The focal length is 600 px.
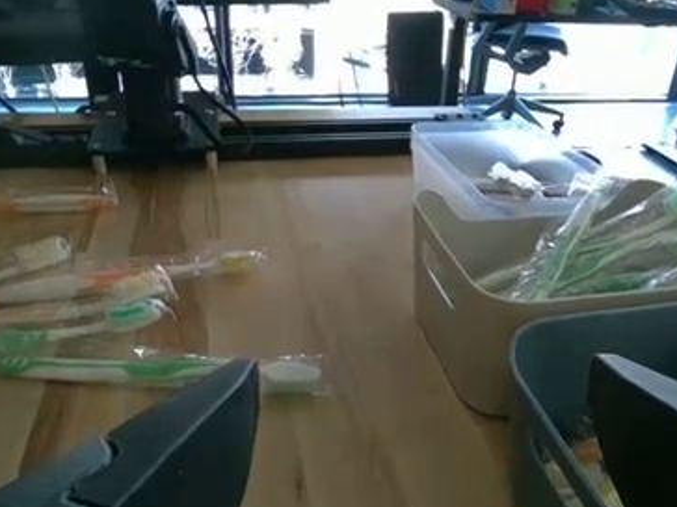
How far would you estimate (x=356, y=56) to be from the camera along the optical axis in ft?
11.262

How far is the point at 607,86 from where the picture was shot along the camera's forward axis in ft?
11.766

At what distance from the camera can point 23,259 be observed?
0.440 metres

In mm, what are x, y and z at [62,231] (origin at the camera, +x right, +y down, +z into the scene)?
(-219, -17, 497)

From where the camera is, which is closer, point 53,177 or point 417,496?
point 417,496

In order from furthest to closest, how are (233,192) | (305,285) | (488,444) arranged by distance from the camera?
(233,192)
(305,285)
(488,444)

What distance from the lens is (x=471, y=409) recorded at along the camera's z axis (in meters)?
0.326

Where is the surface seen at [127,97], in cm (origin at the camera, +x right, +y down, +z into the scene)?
(-20.6, -15.3, 61.1)

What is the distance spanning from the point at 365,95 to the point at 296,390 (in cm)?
326.1

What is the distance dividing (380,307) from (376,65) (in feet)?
10.612

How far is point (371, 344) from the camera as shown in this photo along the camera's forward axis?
37.6cm

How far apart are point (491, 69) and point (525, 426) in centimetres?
353.2

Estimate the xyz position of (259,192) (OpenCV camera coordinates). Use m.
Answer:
(-0.073, -0.057, 0.577)

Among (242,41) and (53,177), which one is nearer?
(53,177)

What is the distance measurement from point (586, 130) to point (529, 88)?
431mm

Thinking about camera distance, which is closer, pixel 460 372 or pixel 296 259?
pixel 460 372

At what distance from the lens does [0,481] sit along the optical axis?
0.280 metres

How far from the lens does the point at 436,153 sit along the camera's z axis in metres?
0.502

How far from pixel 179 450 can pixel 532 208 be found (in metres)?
0.379

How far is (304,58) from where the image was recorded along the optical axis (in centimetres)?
343.7

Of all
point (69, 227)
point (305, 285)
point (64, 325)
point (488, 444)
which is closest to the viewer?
point (488, 444)

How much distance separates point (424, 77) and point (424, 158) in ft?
9.185

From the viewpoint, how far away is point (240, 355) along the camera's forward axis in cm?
36.4
